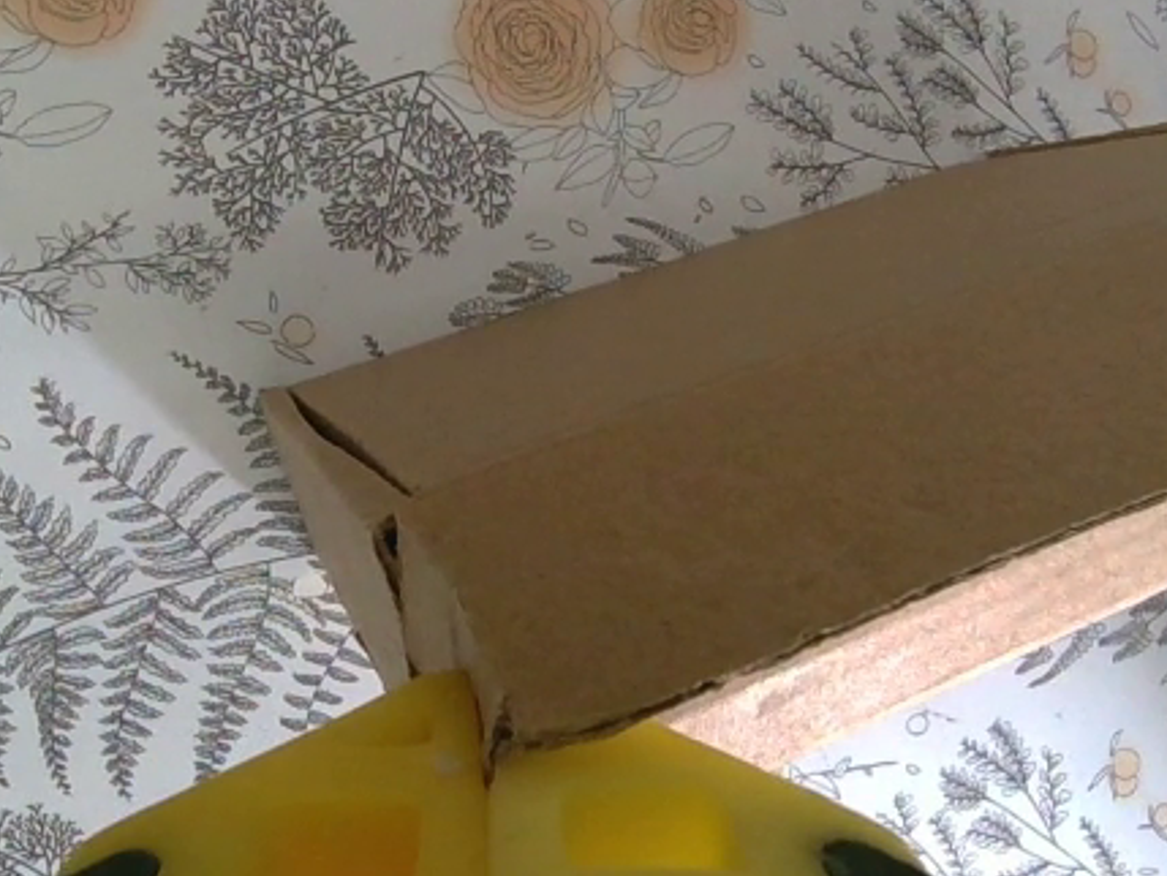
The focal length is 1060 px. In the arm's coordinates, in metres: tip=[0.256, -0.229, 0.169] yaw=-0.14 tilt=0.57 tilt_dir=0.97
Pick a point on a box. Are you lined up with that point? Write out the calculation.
Box: pixel (828, 553)
Where the gripper would land: (300, 529)
Error right in the picture ≈ 0.028 m
Error up in the picture ≈ 0.015 m, ignoring height (the point only appears below the landing spot because of the viewpoint)
Picture right, in the arm's axes = (cos(yaw), sin(yaw)) = (cos(-0.14), sin(-0.14)) = (0.990, -0.140)
Picture up, in the arm's axes = (-sin(yaw), cos(yaw)) = (0.140, 0.990)
Move = error right × picture right + error up × picture up = 0.028 × (0.990, -0.140) + 0.015 × (0.140, 0.990) = (0.030, 0.011) m
New position = tip + move = (0.256, -0.229) + (0.030, 0.011) = (0.286, -0.218) m
Distance to move = √(0.030² + 0.011²) = 0.032 m
Lined up (within 0.02 m)? 0.032 ≥ 0.02, so no
